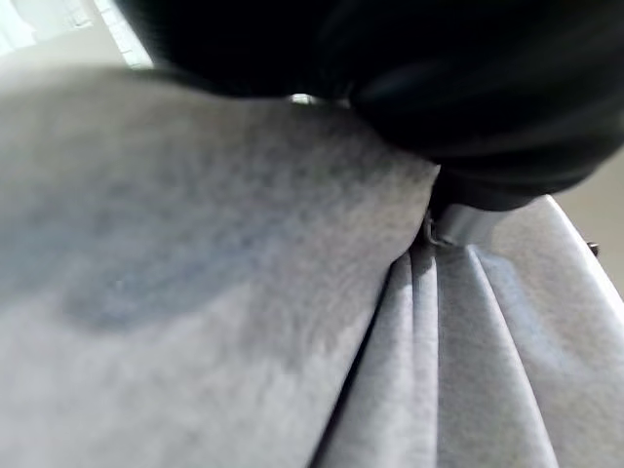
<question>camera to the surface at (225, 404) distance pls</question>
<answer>around 1.8 inches</answer>
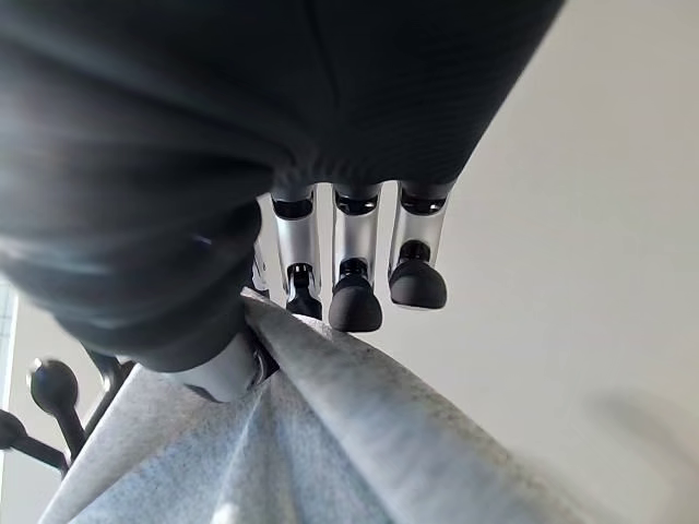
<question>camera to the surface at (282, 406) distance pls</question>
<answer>around 3.6 inches</answer>
